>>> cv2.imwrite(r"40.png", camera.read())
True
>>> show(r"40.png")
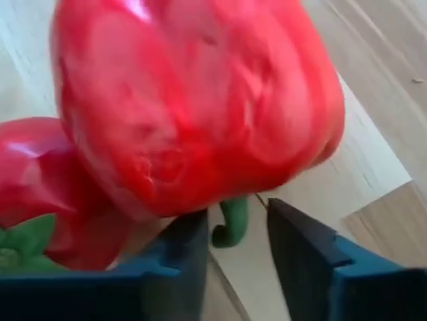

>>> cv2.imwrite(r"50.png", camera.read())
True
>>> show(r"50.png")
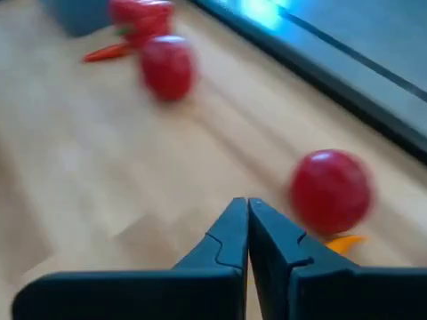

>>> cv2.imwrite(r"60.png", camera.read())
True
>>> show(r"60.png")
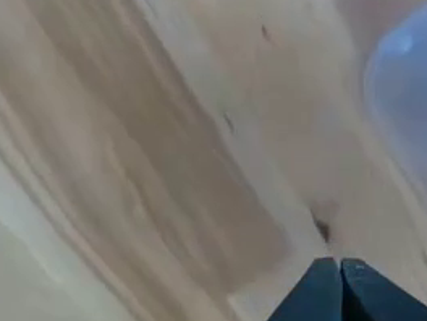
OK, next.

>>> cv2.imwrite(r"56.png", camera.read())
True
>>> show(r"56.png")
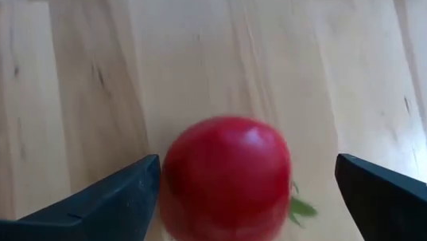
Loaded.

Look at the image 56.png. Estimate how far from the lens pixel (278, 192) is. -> Around 11.4cm.
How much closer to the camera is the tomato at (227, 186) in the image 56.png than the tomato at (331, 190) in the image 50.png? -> 10.7cm.
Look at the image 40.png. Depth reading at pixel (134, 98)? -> Around 7.2cm.
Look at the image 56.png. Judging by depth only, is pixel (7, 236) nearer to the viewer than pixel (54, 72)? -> Yep.
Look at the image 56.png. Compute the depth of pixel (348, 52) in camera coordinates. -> Around 19.9cm.
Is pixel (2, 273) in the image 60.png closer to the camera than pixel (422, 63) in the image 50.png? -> Yep.
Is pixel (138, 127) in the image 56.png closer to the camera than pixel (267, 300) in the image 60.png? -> Yep.
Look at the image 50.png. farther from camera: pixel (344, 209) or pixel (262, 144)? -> Pixel (262, 144).
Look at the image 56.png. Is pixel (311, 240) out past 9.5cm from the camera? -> Yep.
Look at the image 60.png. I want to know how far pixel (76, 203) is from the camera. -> Around 18.7cm.
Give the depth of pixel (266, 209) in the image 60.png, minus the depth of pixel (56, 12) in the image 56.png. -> 4.4cm.
